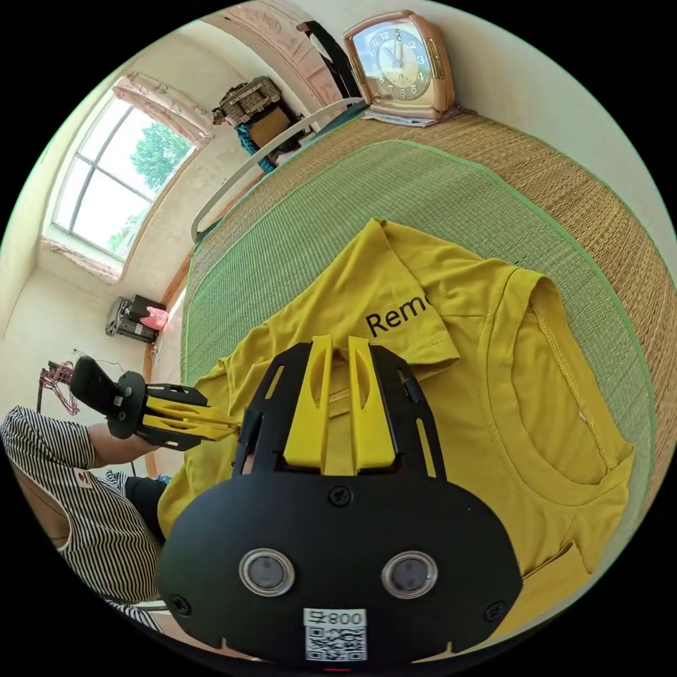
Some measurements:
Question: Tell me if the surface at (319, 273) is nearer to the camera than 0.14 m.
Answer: no

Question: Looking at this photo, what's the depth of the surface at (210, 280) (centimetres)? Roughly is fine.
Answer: approx. 40 cm

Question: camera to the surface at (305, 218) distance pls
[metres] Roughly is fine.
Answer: approx. 0.29 m

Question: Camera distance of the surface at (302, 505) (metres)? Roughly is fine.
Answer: approx. 0.04 m

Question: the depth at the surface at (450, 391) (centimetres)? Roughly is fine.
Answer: approx. 14 cm

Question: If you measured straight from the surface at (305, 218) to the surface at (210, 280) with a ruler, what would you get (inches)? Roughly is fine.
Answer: approx. 11 in

